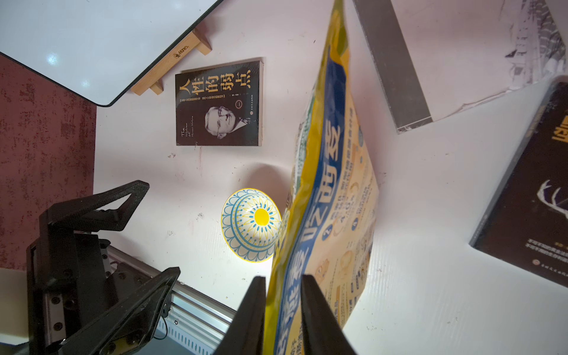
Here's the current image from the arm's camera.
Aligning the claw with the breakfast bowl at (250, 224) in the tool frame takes 0.062 m left and 0.171 m down.
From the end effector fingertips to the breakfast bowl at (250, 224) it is 0.307 m.
